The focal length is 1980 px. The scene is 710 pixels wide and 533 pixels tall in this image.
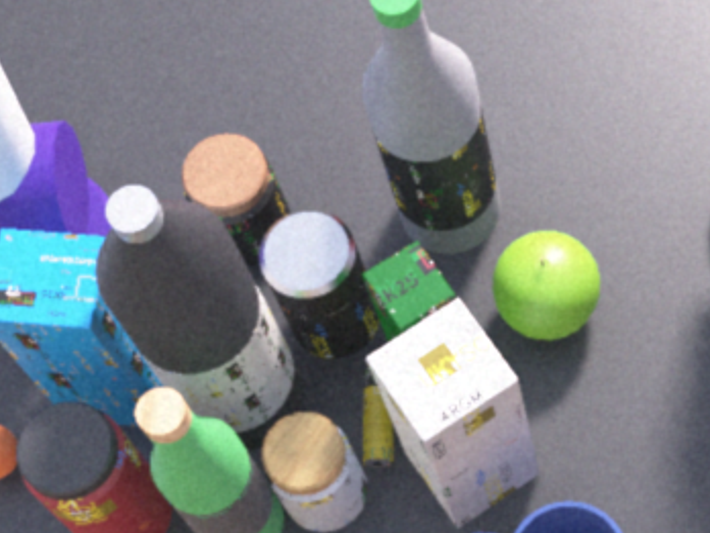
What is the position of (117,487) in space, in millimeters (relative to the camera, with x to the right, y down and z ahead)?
(-155, 144, 1304)

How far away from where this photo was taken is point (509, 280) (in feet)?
4.544

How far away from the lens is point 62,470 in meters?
1.287

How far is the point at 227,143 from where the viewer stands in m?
1.426

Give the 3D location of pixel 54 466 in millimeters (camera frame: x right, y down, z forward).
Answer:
(-193, 129, 1289)

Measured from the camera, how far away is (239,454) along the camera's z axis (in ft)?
4.203

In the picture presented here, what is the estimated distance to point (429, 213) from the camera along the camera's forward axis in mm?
1410

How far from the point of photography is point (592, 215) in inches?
57.70

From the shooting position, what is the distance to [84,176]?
1.454 metres

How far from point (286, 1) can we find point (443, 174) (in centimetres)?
29.4

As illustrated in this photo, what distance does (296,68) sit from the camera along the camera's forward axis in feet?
5.107
